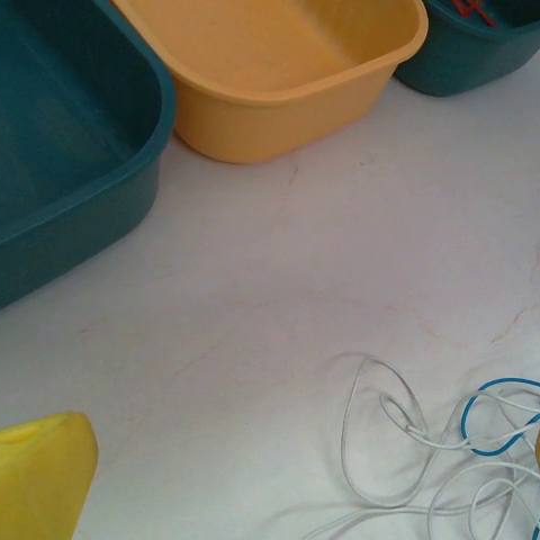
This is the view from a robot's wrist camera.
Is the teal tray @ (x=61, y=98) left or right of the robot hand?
left
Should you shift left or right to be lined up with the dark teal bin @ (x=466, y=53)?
right
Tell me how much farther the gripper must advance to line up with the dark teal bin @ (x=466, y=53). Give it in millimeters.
240 millimeters
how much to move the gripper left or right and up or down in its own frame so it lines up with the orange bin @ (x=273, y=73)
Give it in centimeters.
2.6 centimeters left, 6.2 centimeters up
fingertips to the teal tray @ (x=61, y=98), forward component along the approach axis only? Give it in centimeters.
18.7 centimeters
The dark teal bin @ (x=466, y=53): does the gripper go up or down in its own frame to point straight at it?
up
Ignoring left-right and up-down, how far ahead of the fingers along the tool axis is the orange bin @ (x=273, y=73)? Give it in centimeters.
24.5 centimeters
